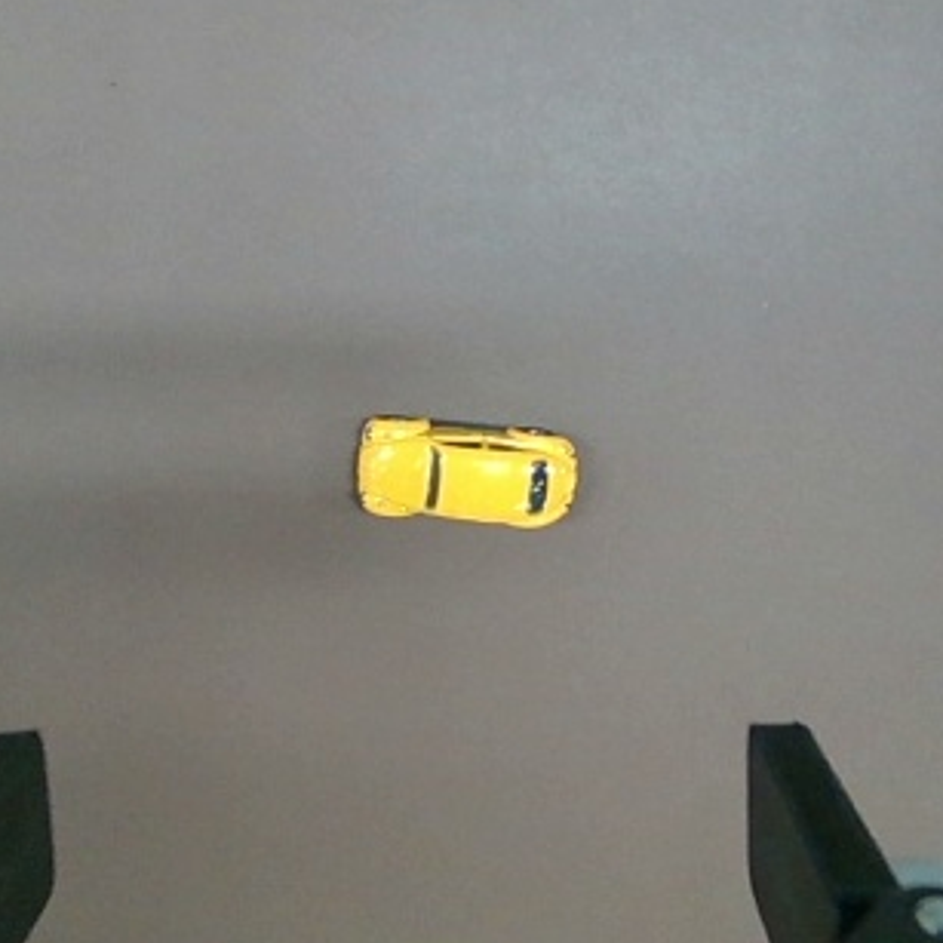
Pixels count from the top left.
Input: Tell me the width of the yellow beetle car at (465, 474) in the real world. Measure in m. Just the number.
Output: 0.044
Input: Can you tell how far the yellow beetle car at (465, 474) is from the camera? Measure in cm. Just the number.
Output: 56.9
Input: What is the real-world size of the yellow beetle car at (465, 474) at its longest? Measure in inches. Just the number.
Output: 4.3
